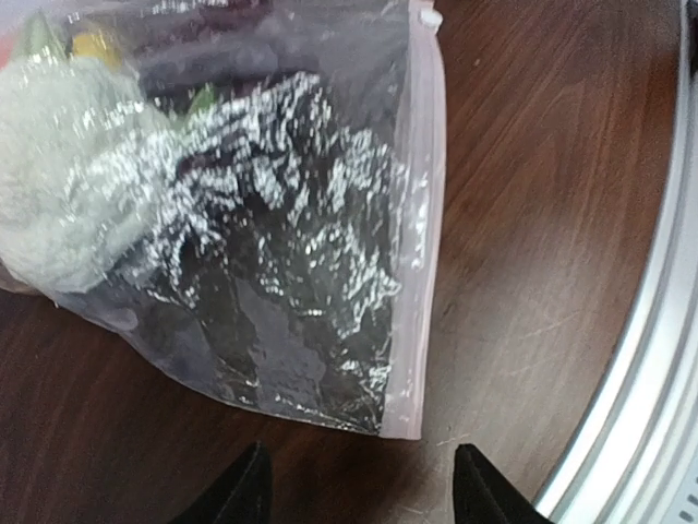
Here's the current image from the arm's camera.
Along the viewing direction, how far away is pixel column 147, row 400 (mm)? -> 166 millimeters or so.
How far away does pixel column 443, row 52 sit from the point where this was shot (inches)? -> Roughly 8.6 inches.
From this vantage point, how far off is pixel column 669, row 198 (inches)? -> It's about 7.2 inches away.
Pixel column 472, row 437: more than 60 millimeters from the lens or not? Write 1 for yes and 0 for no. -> 1
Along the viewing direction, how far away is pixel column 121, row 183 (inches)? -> 5.3 inches.
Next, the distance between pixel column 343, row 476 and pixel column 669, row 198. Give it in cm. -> Just about 26.1 centimeters.
